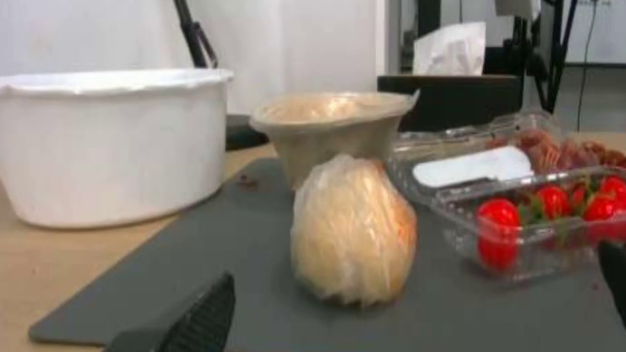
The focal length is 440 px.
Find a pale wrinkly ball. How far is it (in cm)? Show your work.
Pixel: (355, 224)
Endpoints: (293, 222), (415, 237)
Span in pixels = √((415 - 293)² + (237 - 222)²) = 123 px
Physical span ≈ 7.3 cm
Distance from the camera = focal length · physical span / span in pixels = 440 · 7.3 / 123 = 26.1 cm
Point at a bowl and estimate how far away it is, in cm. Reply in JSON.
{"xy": [95, 149], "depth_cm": 34.8}
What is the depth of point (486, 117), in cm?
70.9
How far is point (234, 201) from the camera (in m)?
0.441
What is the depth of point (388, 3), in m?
0.805
